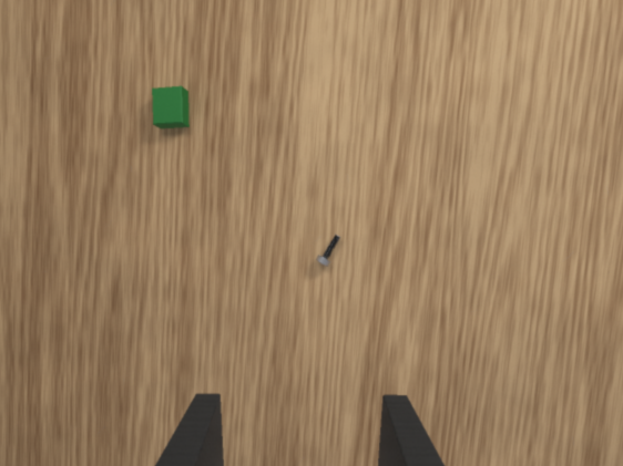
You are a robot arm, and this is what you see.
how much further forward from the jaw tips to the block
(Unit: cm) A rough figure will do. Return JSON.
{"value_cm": 30}
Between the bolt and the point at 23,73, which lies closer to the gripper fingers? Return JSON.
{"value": "bolt"}
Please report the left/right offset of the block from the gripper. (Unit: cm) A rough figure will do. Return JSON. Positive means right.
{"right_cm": -11}
